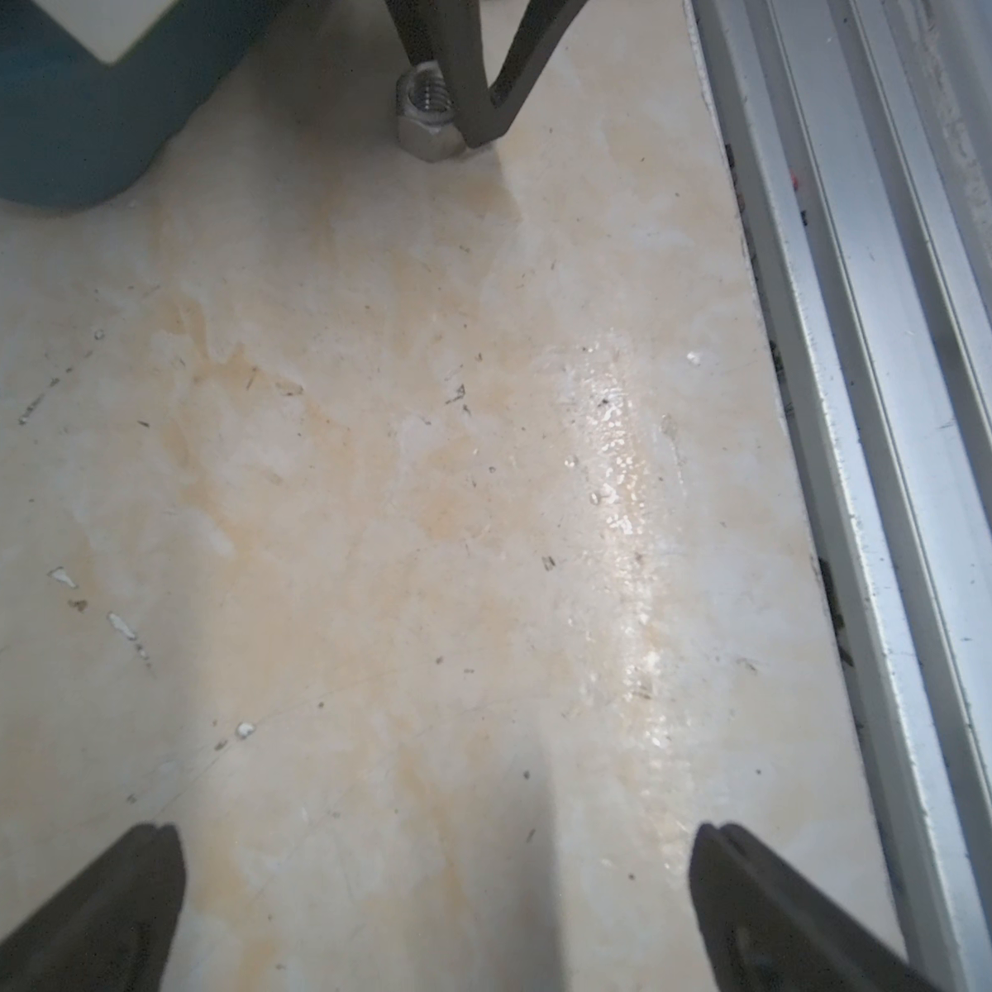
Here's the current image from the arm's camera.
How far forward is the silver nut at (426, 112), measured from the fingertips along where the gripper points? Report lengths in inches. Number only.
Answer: 5.8
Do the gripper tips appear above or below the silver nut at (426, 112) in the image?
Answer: below
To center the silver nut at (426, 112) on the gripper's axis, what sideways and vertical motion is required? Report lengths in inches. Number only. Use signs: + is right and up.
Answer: [0.1, 4.6]
